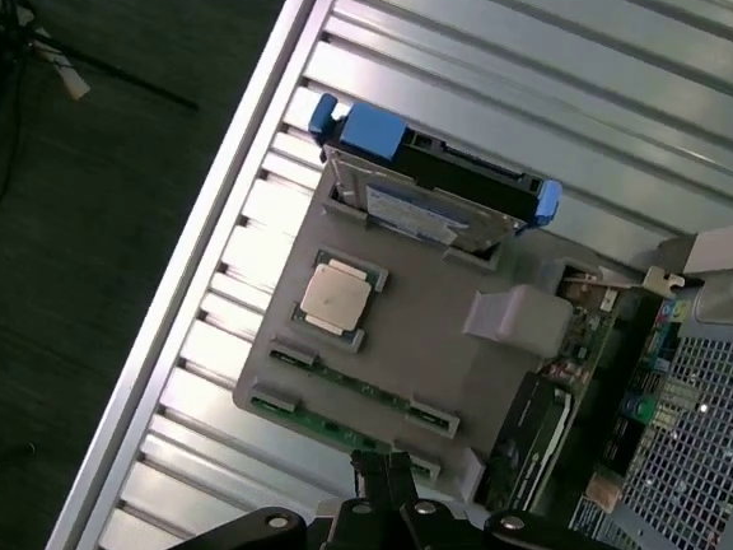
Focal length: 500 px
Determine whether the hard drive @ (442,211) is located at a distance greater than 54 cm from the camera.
No.

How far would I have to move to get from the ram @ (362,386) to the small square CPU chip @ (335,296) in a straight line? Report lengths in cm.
My estimate is 6.8 cm.

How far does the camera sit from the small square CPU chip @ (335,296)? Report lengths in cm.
About 36.2 cm.

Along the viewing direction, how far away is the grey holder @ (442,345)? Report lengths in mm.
It's roughly 372 mm from the lens.

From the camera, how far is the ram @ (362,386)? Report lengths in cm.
Close to 36.1 cm.

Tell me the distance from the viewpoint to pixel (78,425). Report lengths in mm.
About 1216 mm.

